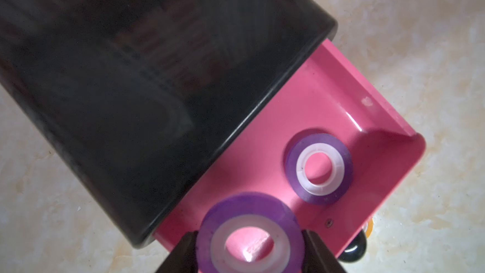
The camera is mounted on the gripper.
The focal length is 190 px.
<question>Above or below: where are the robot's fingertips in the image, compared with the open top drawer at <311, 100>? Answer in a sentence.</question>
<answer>The robot's fingertips appear below the open top drawer at <311, 100> in the image.</answer>
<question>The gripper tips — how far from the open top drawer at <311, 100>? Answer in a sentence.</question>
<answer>Right now, the open top drawer at <311, 100> is 11.2cm from the gripper tips.</answer>
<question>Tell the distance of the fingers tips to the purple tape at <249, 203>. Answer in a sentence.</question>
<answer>The distance from the fingertips to the purple tape at <249, 203> is 2.7cm.</answer>
